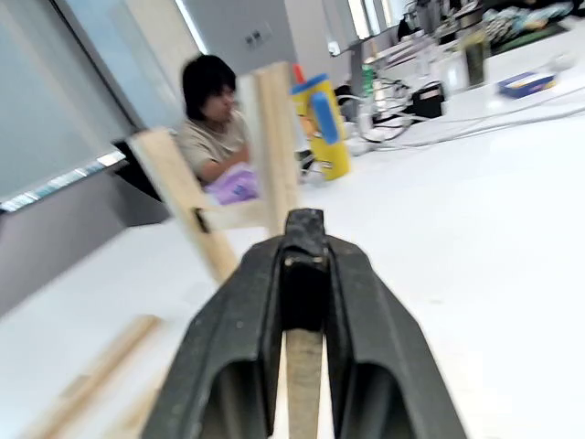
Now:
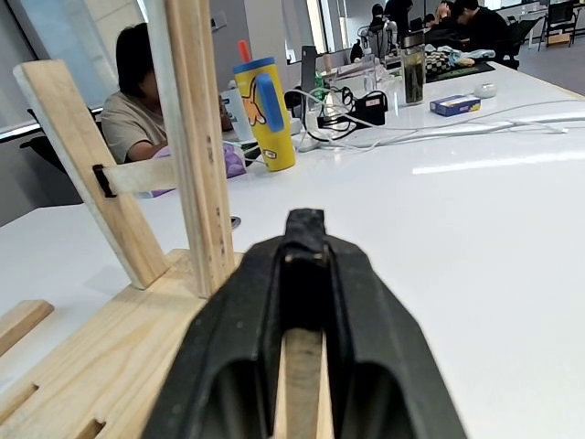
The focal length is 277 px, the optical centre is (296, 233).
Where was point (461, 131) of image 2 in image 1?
[533, 117]
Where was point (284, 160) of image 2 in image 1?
[340, 169]
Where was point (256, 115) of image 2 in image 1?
[312, 131]
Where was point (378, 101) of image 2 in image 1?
[436, 91]
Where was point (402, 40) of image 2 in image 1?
[457, 22]
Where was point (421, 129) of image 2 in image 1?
[487, 118]
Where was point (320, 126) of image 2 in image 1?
[373, 126]
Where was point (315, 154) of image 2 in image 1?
[370, 157]
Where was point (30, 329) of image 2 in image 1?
[150, 339]
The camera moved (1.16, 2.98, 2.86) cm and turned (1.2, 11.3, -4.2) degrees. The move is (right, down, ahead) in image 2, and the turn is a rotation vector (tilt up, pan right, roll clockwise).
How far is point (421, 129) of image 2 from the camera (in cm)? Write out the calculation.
In image 1: (487, 118)
Lens distortion: small
Without the rotation = (487, 118) rotated by (-1.2, -11.3, 4.2) degrees = (421, 147)
Parallax in y = 147 - 129 = 18 px
Pixels from centre = 147 - 233 = -86 px
Depth = (focal length · move down - pixels from centre · move ahead) / parallax = (277 · 2.98 - (-86) · 2.86) / 18 = (825.46 - (-245.96)) / 18 = 1071.42 / 18 = 59.5 cm
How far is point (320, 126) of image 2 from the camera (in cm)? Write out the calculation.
In image 1: (373, 126)
Lens distortion: small
Without the rotation = (373, 126) rotated by (-1.2, -11.3, 4.2) degrees = (323, 140)
Parallax in y = 140 - 126 = 14 px
Pixels from centre = 140 - 233 = -93 px
Depth = (focal length · move down - pixels from centre · move ahead) / parallax = (277 · 2.98 - (-93) · 2.86) / 14 = (825.46 - (-265.98)) / 14 = 1091.44 / 14 = 78.0 cm
